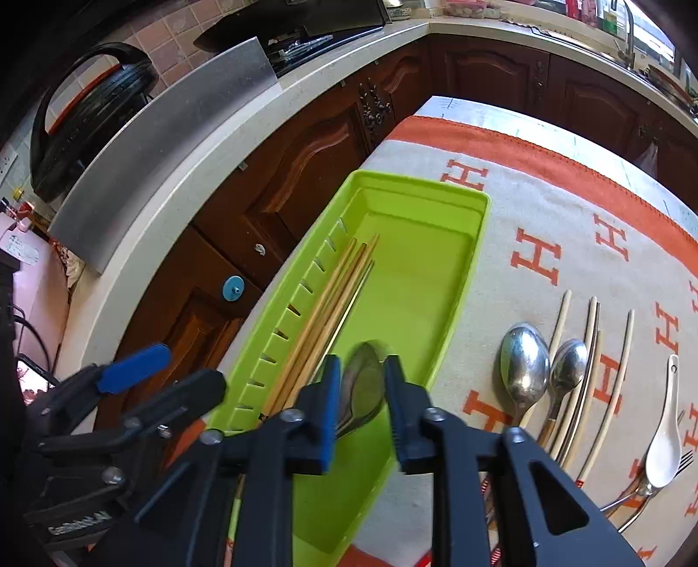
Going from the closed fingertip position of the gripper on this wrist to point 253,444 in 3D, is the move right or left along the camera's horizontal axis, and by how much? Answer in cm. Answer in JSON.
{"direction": "left", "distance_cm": 3.3}

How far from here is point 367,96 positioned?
41.2 cm

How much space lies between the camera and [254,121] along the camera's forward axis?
23.8 centimetres

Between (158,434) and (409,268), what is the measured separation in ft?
0.65

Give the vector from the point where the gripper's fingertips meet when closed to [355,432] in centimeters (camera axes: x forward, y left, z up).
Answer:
(3.9, 0.5, -5.5)

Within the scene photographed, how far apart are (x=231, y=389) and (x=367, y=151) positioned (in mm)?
511

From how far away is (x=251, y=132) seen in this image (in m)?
0.24

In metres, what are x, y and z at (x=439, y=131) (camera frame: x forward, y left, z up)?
(0.288, -0.102, 0.218)

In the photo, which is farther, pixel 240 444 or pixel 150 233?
pixel 150 233

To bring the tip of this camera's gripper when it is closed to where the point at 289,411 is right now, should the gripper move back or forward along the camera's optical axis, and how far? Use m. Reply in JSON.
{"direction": "back", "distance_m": 0.050}

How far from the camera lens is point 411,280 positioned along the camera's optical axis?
208 millimetres

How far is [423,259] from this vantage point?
0.21 metres

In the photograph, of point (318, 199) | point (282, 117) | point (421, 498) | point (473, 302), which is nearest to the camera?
point (421, 498)

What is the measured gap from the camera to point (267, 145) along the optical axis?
29.1 centimetres

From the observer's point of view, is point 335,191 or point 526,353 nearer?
point 526,353

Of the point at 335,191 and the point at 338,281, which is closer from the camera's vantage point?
the point at 338,281

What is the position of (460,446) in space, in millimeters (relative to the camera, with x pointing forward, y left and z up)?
(63, -28, -41)

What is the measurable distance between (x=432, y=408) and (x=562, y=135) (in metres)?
0.43

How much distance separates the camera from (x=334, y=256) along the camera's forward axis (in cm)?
22.0

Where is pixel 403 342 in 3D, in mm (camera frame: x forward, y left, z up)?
(189, -30, -31)

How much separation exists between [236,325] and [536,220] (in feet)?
1.34

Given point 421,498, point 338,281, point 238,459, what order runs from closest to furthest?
point 238,459
point 421,498
point 338,281

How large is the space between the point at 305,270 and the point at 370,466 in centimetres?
14.8

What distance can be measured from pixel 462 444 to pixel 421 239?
184mm

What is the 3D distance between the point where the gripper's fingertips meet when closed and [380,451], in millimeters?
73

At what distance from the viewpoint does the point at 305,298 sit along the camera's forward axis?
201 millimetres

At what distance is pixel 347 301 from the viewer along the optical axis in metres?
0.21
